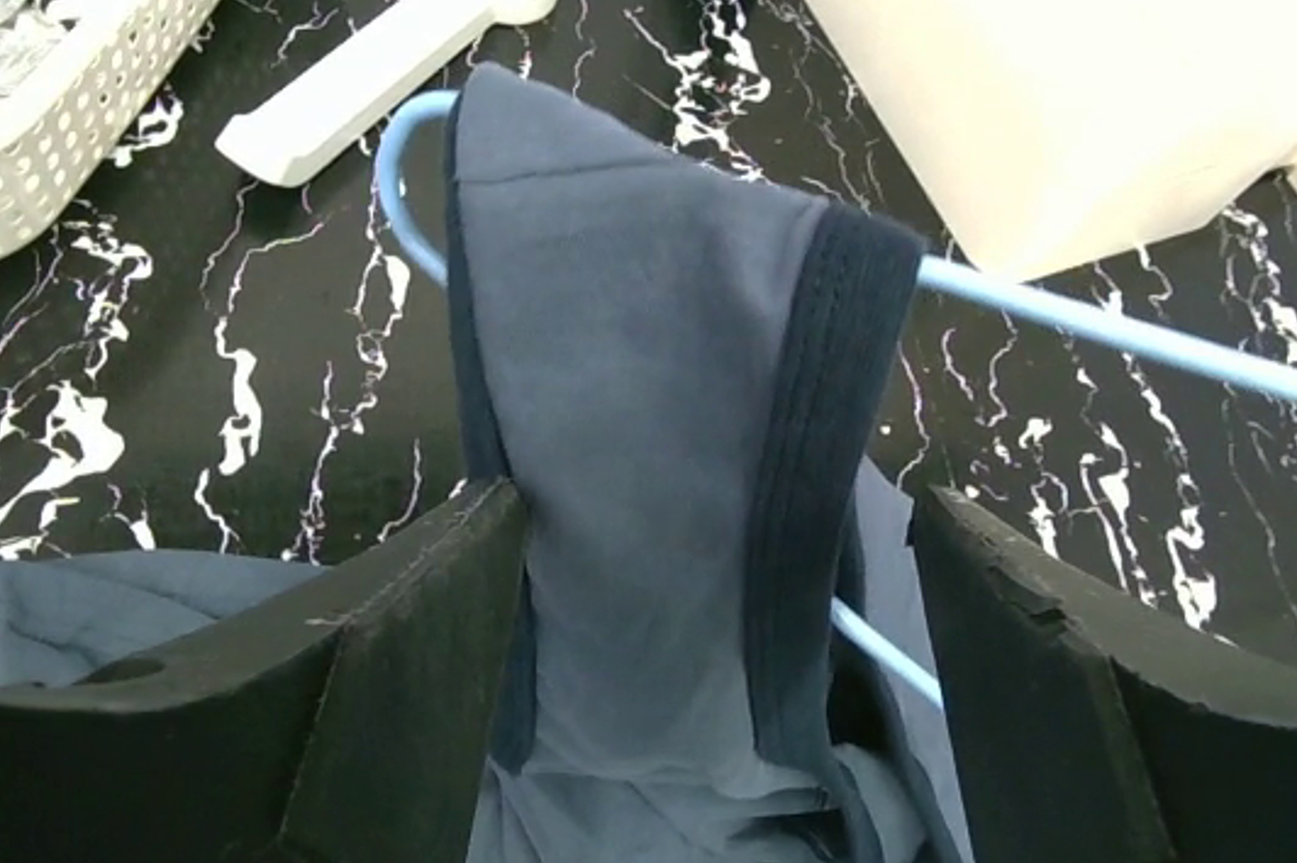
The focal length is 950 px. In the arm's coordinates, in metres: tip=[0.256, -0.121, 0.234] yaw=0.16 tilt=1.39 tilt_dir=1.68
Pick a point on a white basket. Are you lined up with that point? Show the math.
White basket: at (25, 159)
Going straight down, the gripper lands at: (714, 523)
Gap right in the picture ≈ -0.207 m
Gap up in the picture ≈ 0.173 m
Picture right, in the arm's axes = (cos(yaw), sin(yaw)) = (cos(0.16), sin(0.16)) = (0.987, 0.159)
Picture up, in the arm's axes = (-sin(yaw), cos(yaw)) = (-0.159, 0.987)
Move = gap right · picture right + gap up · picture up = -0.207 · (0.987, 0.159) + 0.173 · (-0.159, 0.987) = (-0.232, 0.138) m
New position = tip + move = (0.256, -0.121) + (-0.232, 0.138) = (0.024, 0.017) m
Length of the move = √((-0.232)² + 0.138²) = 0.270 m
Lined up (within 0.02 m)? 0.270 ≥ 0.02, so no
